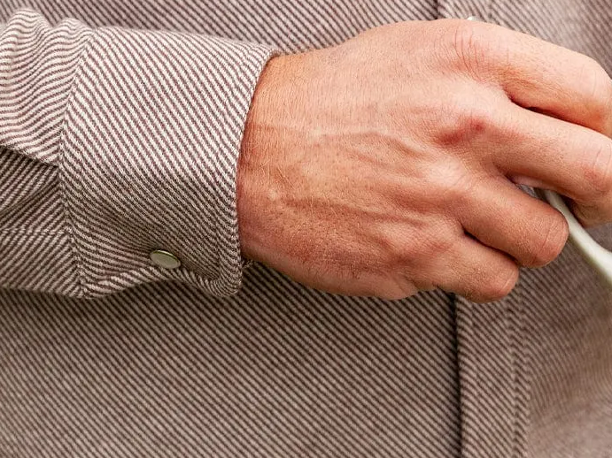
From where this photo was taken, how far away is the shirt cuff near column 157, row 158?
about 68.2 centimeters
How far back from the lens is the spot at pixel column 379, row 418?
about 76.6 centimeters
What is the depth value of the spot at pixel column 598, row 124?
about 68.7 centimeters
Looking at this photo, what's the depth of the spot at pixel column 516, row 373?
about 77.4 centimeters
